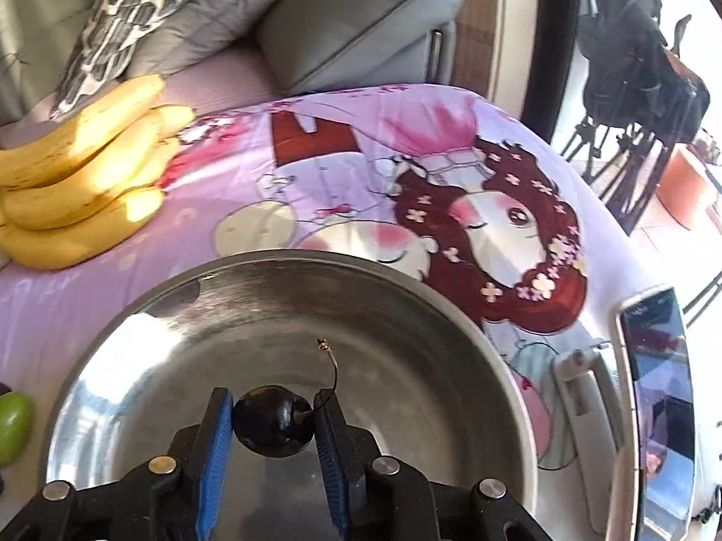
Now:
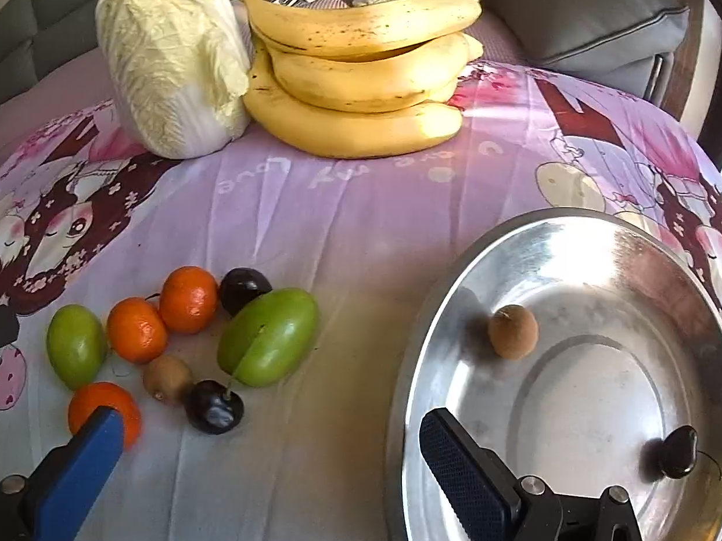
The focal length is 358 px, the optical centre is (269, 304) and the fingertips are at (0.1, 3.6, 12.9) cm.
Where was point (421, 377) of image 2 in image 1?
[58, 453]
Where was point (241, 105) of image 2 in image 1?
out of view
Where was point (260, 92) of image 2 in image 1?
[1, 228]
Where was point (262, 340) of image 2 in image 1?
out of view
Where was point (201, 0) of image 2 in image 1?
out of view
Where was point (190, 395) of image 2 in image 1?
out of view
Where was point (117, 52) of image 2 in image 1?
out of view
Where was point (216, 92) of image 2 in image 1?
out of view
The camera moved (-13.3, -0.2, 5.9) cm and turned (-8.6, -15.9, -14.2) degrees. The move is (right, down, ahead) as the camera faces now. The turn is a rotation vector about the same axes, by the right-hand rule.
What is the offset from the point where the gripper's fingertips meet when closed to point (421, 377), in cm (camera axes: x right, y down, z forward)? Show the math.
Match in image 1: (58, 453)
Lens distortion: too large to triangulate
Estimated depth ≈ 13.0 cm
Right of the camera ≈ 6.0 cm
Down from the camera ≈ 2.9 cm
Offset = (right, down, depth) − fingertips = (6.0, 2.9, 13.0) − (0.1, 3.6, 12.9) = (5.9, -0.7, 0.1) cm
Between the fingers? no
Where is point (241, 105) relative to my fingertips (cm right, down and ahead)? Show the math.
Match in image 1: out of view, so can't triangulate
Estimated depth ≈ 25.1 cm
Right of the camera ≈ -2.2 cm
Down from the camera ≈ -15.8 cm
Offset = (right, down, depth) − fingertips = (-2.2, -15.8, 25.1) − (0.1, 3.6, 12.9) = (-2.3, -19.4, 12.2) cm
Between the fingers? no
